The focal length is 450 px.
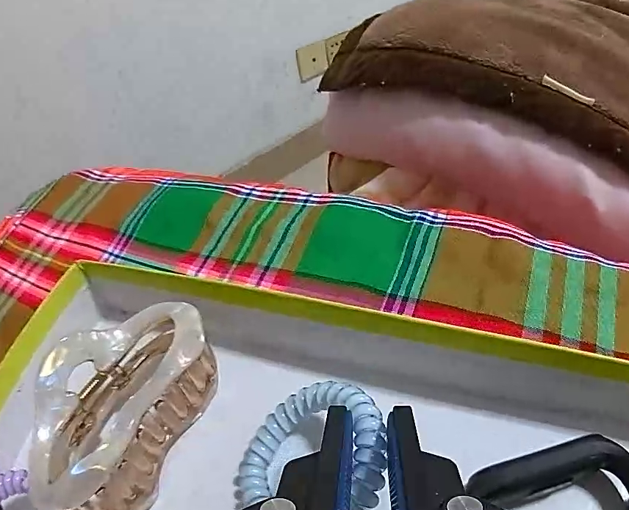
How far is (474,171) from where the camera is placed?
0.30 meters

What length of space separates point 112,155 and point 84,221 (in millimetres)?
653

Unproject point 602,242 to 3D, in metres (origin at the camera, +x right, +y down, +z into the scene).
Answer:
(0.183, -0.013, 0.249)

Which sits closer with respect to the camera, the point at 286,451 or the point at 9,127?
the point at 286,451

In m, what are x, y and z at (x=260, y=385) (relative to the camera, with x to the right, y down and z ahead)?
(-0.021, 0.049, 0.165)

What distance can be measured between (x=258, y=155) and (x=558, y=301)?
0.98 meters

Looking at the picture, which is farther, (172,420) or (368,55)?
(368,55)

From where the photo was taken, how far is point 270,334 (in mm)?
167

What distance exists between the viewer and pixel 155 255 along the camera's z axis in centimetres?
23.7

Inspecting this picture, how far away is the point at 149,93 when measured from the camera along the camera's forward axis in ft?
2.74

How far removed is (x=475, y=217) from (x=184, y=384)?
0.15m

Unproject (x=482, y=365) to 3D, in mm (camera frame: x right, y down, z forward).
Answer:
(53, 35, 133)

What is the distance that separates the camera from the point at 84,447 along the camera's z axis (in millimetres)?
120

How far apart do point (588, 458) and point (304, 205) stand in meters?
0.17

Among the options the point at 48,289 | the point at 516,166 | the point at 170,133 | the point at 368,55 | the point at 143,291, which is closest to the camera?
the point at 143,291

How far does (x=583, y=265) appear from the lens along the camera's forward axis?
0.17 meters

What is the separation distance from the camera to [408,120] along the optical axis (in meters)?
0.33

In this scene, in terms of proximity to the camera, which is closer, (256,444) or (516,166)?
(256,444)

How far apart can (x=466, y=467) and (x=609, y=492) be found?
0.05 m

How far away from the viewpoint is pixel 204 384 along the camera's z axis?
0.512ft

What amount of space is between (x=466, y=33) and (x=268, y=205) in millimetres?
227

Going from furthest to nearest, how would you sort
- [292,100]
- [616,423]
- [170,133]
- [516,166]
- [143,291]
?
[292,100], [170,133], [516,166], [143,291], [616,423]

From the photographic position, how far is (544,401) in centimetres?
12.9
